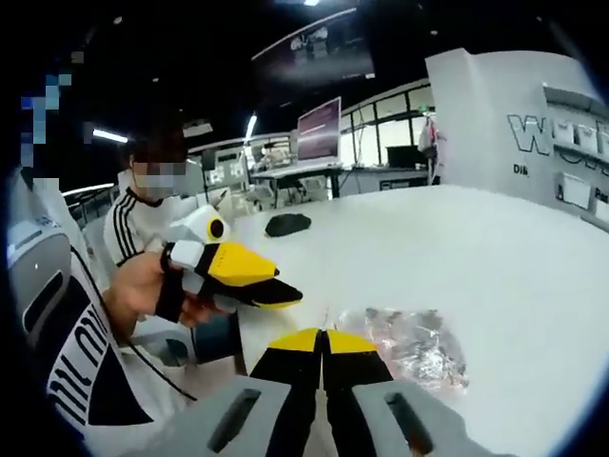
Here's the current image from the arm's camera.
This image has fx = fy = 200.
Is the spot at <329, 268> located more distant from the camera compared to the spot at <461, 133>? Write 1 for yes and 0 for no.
0
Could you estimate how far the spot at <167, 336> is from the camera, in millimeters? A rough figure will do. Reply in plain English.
283 millimeters, roughly.
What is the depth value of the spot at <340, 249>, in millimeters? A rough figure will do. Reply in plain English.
Estimated at 321 millimeters.
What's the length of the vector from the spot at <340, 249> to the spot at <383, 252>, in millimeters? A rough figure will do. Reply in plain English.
I get 69 millimeters.
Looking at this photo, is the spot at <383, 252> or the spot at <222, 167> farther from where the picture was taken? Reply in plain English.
It's the spot at <222, 167>.
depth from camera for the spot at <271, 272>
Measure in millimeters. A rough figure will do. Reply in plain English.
Depth: 136 millimeters.
